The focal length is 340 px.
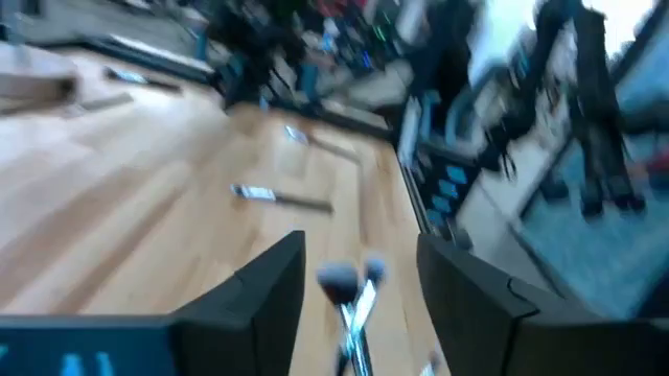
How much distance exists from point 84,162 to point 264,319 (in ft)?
1.431

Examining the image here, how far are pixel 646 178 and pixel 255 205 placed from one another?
0.601 meters

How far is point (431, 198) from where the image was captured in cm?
85.8

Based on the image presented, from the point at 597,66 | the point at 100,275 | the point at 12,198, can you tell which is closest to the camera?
the point at 100,275

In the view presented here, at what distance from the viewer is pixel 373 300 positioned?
1.149 feet

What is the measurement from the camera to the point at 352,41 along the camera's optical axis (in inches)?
73.08

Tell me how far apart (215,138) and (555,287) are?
2.483 meters

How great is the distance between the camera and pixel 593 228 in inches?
83.35

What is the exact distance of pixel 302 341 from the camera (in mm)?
282

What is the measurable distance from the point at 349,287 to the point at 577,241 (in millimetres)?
2573

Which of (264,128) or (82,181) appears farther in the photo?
(264,128)

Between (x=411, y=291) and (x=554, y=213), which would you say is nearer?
(x=411, y=291)

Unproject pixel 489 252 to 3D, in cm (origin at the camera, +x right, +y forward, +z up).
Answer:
(107.2, 236.9, -43.3)

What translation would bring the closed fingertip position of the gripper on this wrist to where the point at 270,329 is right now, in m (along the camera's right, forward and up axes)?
(-0.023, -0.044, -0.008)

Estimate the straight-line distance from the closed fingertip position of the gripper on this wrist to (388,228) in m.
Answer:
0.379

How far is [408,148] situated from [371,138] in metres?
0.106

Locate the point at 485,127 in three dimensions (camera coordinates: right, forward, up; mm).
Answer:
(365, 831, 155)

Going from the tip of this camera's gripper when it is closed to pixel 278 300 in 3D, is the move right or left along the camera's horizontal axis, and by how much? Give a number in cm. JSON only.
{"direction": "left", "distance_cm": 2.2}

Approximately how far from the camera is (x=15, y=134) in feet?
1.295

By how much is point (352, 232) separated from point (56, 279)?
30.1cm

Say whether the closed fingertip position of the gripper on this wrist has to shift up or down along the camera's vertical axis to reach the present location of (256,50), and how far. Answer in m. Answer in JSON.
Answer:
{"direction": "up", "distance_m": 0.213}

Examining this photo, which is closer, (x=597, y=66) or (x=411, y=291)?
(x=411, y=291)

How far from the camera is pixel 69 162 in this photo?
38.2cm

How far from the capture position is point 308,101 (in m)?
0.787

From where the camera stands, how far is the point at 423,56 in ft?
2.355

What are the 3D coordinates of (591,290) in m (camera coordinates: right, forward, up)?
(1.563, 2.059, -0.617)

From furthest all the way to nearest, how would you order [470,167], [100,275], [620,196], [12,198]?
[470,167] → [620,196] → [12,198] → [100,275]
